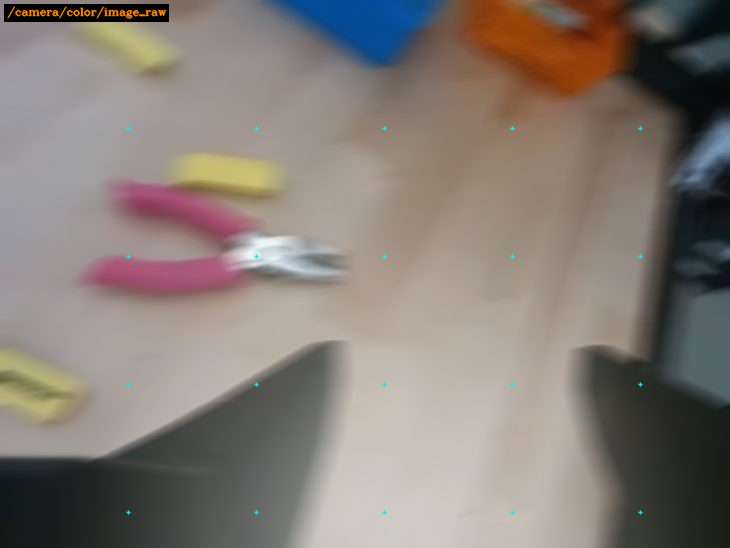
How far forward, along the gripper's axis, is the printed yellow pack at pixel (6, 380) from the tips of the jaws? about 9.9 centimetres
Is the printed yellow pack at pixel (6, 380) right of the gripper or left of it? left
